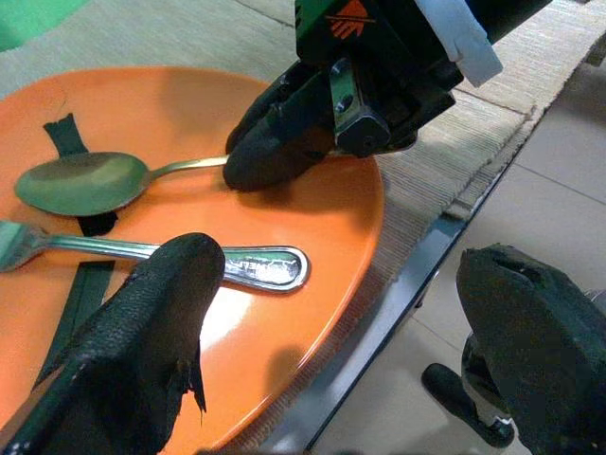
Tell me the distance from the viewpoint to the plate at (312, 218). In cm, please. Reply in plain English.

Estimated at 17.2 cm.

Is the camera more than 10 cm away from the spot at (156, 434)? True or false?

False

I want to know how far the spot at (20, 14) is from the camera. In cm, please. Reply in plain English.

Maybe 29.3 cm.

For the spot at (23, 183) and the spot at (100, 34), which is farther from the camera? Reply in plain English.

Probably the spot at (100, 34).

The spot at (227, 140) — depth? In cm, please. Reply in plain English.

It's roughly 19.4 cm from the lens.

The spot at (85, 137) — depth? In cm, please. Reply in plain English.

That's 21.9 cm.

Compute the depth of the spot at (500, 141) in camera coordinates. In cm, please. Reply in plain English.

Its depth is about 20.0 cm.

